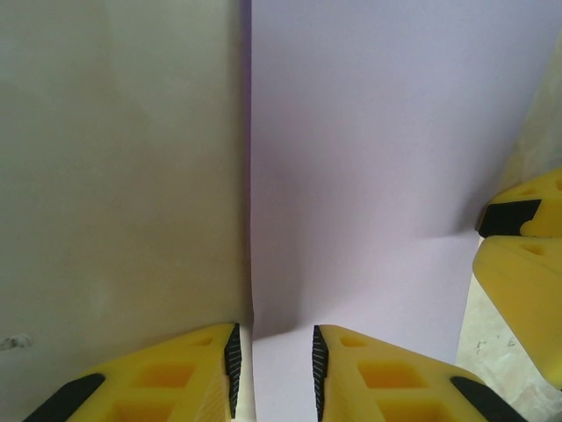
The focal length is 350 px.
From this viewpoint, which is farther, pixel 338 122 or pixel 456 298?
pixel 456 298

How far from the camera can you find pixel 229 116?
6.9cm

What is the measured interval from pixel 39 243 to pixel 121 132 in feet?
0.082

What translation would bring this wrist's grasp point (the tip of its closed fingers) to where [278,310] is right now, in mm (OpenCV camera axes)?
(0, -7, 3)

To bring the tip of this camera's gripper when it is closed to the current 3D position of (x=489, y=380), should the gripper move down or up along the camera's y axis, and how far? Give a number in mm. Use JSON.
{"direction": "down", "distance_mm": 67}

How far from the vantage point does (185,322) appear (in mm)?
84

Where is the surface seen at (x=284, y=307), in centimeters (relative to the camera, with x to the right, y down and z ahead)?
(0.3, 2.6, 9.7)

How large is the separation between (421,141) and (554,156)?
8.3 cm

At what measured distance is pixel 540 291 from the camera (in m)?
0.092

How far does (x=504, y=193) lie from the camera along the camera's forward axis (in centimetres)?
12.7

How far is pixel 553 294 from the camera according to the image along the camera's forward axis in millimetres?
89

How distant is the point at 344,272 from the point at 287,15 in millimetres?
70

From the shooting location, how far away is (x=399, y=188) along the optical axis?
0.330 feet

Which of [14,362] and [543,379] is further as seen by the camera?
[543,379]

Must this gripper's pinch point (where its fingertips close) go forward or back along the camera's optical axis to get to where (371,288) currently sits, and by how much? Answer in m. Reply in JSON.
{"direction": "forward", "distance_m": 0.020}

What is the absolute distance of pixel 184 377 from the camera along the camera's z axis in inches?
2.85

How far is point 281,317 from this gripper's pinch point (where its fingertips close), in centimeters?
0.7

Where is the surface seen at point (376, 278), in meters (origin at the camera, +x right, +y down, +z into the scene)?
(0.033, 0.021, 0.113)

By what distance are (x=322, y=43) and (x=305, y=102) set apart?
0.040ft

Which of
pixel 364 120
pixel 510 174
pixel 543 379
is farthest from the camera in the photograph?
pixel 543 379

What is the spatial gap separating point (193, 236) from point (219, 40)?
0.130ft

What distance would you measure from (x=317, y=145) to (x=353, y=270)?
0.044 metres

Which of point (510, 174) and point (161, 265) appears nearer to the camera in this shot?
point (161, 265)

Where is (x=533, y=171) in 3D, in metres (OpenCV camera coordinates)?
(0.102, -0.017, 0.135)

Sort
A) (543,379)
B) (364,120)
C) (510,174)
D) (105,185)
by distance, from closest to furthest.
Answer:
(105,185) → (364,120) → (510,174) → (543,379)

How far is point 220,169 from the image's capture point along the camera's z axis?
0.238 feet

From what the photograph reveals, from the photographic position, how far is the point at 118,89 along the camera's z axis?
5.8 cm
